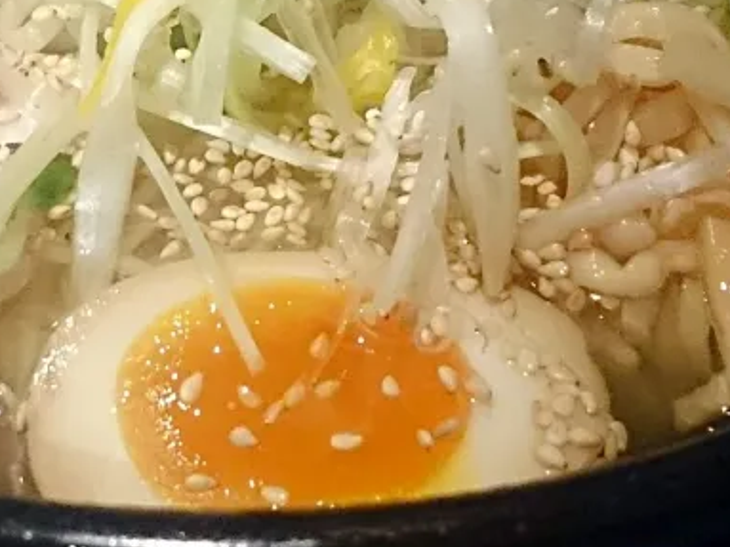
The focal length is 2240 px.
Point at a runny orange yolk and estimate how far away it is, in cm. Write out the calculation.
Pixel: (290, 405)
Endpoints: (119, 401), (469, 405)
Size in pixels = sqrt((469 - 119)^2 + (405 - 401)^2) = 350 px
Actual size ≈ 3.3 cm
Distance from the camera = focal length * actual size / size in pixels = 2240 * 3.3 / 350 = 21.1 cm
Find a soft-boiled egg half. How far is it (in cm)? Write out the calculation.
Pixel: (305, 395)
Endpoints: (31, 395), (603, 395)
Size in pixels = 603 - 31 = 572 px
Actual size ≈ 5.4 cm
Distance from the camera = focal length * actual size / size in pixels = 2240 * 5.4 / 572 = 21.1 cm
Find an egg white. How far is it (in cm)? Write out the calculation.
Pixel: (134, 303)
Endpoints: (31, 389), (597, 378)
Size in pixels = sqrt((597 - 31)^2 + (389 - 378)^2) = 566 px
Actual size ≈ 5.4 cm
Distance from the camera = focal length * actual size / size in pixels = 2240 * 5.4 / 566 = 21.4 cm
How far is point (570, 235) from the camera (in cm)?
22.8
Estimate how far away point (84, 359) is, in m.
0.218
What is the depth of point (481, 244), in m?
0.224
